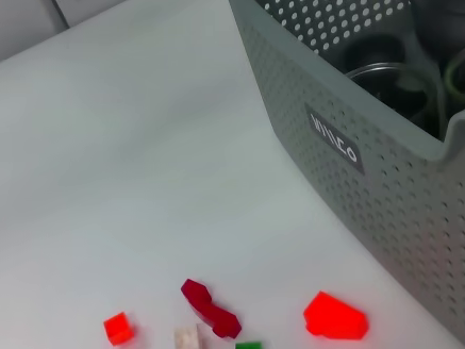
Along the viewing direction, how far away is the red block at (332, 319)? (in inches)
Around 14.9in.
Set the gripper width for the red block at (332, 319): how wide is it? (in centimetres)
Around 2.2cm.
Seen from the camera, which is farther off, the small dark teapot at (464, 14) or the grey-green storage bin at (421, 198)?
The small dark teapot.
